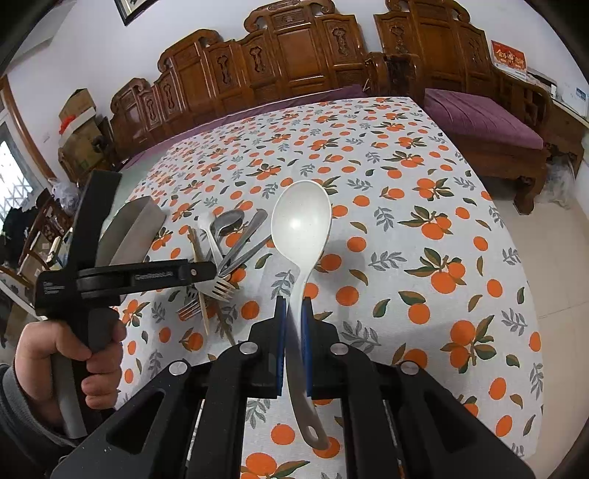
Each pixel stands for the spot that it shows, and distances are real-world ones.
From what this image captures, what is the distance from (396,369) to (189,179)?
1.719ft

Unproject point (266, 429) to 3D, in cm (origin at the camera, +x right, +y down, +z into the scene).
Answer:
(-2.2, 15.4, 14.7)

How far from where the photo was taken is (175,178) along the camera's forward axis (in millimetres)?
503

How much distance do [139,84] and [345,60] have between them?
151.1 cm

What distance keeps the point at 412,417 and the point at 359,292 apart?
16.6 cm

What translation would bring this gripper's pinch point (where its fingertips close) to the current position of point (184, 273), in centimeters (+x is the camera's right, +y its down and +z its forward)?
(-8.3, -1.8, 2.7)

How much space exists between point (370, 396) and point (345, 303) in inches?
6.01

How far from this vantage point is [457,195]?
24.3cm

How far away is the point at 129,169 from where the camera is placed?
2.687 feet

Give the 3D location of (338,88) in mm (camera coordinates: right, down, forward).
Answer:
(244, -864, 983)

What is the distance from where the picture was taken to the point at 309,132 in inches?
17.58

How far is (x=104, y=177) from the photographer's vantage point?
0.405 feet

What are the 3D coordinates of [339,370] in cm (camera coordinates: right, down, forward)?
(1.7, 4.3, 7.1)

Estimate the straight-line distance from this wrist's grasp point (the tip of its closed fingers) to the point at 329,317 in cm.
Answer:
8.2

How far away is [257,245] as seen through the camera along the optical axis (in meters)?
0.275

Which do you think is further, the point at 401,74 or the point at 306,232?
the point at 401,74

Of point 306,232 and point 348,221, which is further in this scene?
point 348,221

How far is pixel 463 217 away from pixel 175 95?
1.738 m

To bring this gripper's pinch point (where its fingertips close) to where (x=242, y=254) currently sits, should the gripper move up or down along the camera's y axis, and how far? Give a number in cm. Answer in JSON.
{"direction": "up", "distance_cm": 3.0}

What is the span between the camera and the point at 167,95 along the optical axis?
1162mm

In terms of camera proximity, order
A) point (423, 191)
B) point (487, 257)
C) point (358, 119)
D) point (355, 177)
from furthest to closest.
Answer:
point (358, 119), point (355, 177), point (423, 191), point (487, 257)

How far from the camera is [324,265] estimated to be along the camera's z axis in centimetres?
23.7

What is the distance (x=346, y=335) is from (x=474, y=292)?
0.447ft

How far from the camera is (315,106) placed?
0.560m

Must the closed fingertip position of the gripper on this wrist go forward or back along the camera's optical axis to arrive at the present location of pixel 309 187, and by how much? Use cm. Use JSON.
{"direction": "forward", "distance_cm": 3.1}

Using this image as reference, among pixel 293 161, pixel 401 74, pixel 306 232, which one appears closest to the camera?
pixel 306 232

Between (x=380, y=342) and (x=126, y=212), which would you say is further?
(x=126, y=212)
